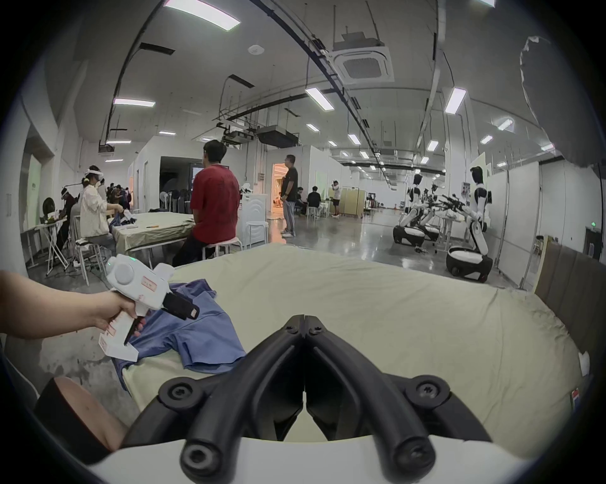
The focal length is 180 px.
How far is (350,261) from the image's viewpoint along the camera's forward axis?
1043 mm

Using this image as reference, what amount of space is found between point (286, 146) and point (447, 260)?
24.057ft

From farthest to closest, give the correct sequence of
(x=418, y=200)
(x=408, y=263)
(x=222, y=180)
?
(x=418, y=200) > (x=408, y=263) > (x=222, y=180)

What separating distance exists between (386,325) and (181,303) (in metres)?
0.555

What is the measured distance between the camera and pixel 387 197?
23.237 ft

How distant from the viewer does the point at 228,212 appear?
1.327 m

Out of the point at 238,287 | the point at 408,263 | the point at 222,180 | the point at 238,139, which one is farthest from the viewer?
the point at 238,139

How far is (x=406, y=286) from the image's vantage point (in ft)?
2.369

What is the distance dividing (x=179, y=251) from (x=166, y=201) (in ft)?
16.481

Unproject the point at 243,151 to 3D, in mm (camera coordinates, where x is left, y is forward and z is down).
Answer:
(2679, 7135, -4092)

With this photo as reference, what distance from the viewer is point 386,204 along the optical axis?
7.136m

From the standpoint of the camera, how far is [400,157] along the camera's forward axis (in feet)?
23.670

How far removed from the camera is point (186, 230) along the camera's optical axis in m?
1.495

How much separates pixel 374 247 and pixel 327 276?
2.813 m

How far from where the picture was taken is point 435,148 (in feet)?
17.329

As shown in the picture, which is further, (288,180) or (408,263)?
(288,180)

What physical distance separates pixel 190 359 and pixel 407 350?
1.716ft

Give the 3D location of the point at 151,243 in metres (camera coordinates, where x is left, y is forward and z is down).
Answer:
(1.281, 1.168, 0.014)

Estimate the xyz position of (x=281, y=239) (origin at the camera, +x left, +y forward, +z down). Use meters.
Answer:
(0.421, 3.550, -0.056)

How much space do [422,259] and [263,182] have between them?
7.190 metres

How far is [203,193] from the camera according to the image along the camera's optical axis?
115.6cm

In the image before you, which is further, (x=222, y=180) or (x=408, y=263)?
(x=408, y=263)

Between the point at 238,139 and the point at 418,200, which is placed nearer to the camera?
the point at 418,200
